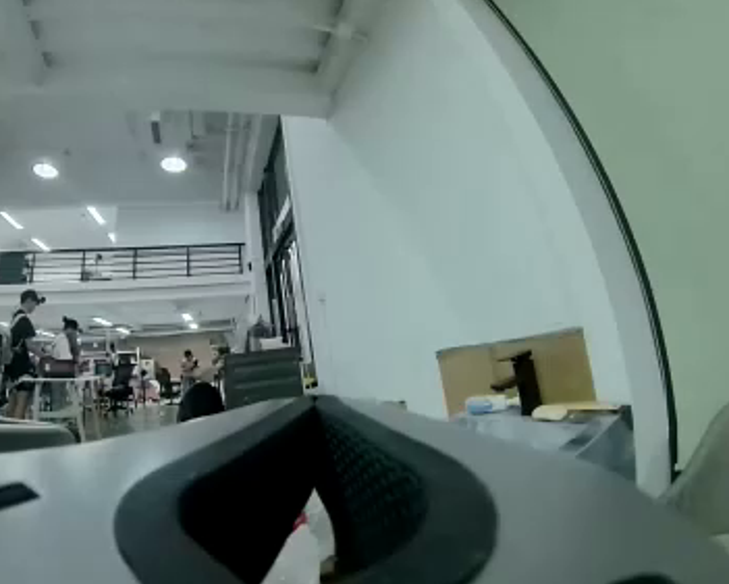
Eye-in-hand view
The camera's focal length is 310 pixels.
What's the camera-distance offset of the point at (196, 262) beyond the point at (314, 219)? Round it.
=> 2.0 meters
Report the depth value at the point at (495, 387). Round it.
=> 0.8 meters
Of the point at (356, 244) and the point at (482, 98), which is a longer way from the camera?
=> the point at (356, 244)
What depth does the camera see the point at (397, 71) at? Round it.
=> 1.3 meters
